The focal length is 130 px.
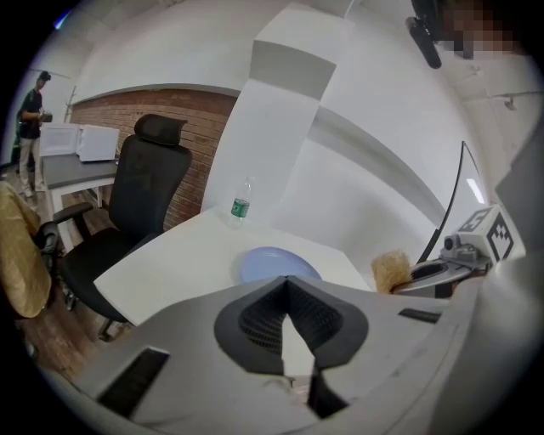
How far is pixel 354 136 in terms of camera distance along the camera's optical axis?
671 millimetres

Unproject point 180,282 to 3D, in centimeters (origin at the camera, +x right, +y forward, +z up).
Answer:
(-20.6, 21.9, -14.6)

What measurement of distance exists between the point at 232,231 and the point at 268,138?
0.462m

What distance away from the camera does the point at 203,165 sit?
2.621ft

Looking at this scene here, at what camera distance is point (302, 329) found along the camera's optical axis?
0.264 ft

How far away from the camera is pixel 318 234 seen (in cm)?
87.7

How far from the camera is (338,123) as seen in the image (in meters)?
0.628

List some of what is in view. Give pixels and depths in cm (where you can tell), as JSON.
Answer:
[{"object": "sponge", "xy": [390, 270], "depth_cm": 10.8}, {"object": "person", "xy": [33, 115]}, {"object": "plate", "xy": [276, 262], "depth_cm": 42.1}, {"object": "black office chair", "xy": [140, 200]}]

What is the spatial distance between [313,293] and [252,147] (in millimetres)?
645

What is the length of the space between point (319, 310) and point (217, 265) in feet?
1.045

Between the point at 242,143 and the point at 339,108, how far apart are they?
560 mm

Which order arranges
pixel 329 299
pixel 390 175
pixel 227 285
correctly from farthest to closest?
1. pixel 390 175
2. pixel 227 285
3. pixel 329 299

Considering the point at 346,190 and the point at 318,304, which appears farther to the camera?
the point at 346,190

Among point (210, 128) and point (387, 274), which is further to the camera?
point (210, 128)

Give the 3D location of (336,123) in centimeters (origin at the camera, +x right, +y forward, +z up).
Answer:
(36.2, 63.9, 55.5)

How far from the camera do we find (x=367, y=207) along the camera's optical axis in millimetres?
825

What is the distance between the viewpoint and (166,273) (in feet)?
0.707

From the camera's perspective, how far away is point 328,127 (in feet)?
2.236
